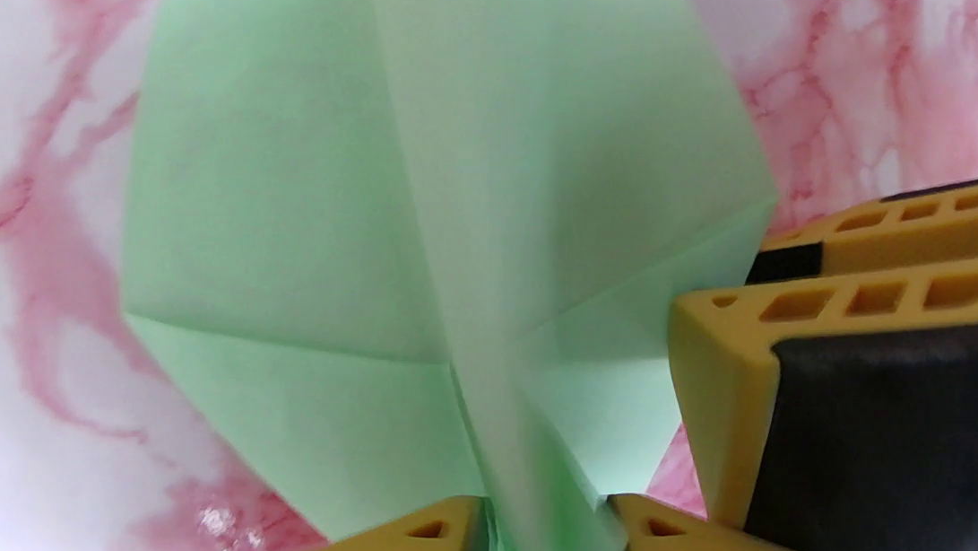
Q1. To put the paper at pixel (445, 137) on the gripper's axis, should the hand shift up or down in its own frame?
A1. up

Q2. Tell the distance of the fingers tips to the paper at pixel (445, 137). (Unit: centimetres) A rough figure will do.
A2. 6 cm

